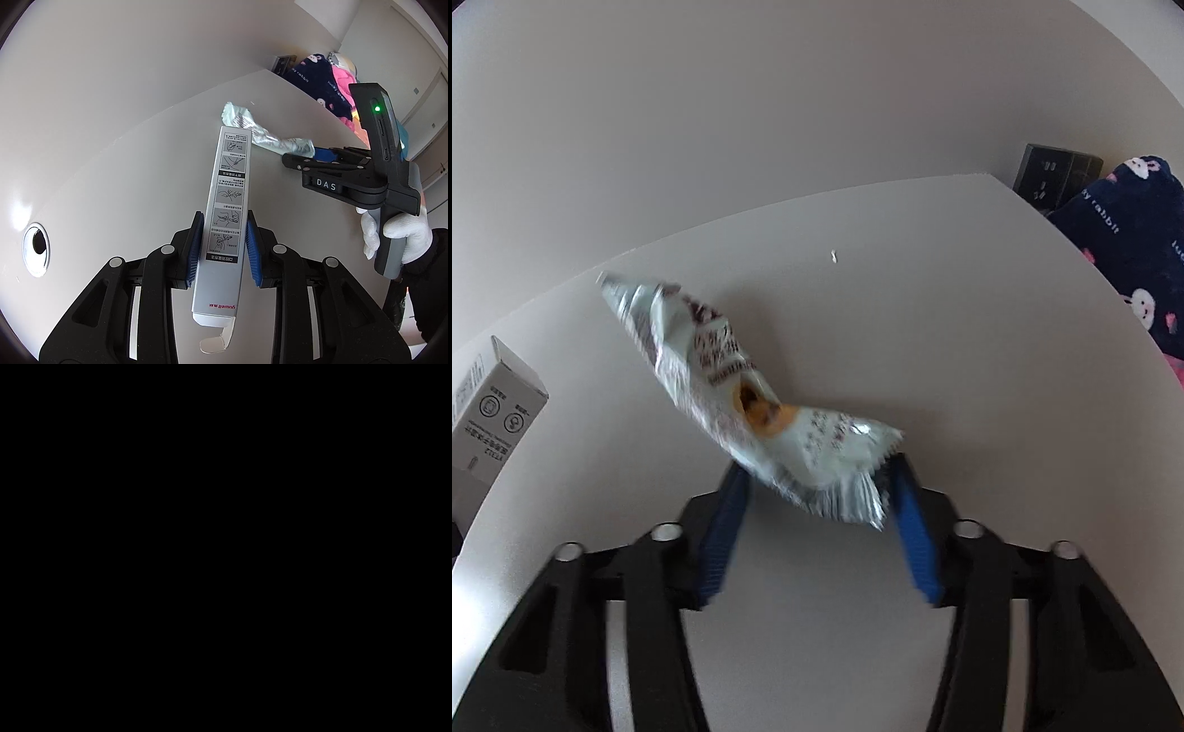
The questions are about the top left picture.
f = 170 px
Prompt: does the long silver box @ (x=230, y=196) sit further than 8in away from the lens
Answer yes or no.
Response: no

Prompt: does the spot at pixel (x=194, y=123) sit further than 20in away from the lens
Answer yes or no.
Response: no

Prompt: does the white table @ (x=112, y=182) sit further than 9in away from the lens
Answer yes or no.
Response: no

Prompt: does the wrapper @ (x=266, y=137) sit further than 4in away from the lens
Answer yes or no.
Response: yes

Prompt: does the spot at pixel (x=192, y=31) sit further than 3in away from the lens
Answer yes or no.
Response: yes

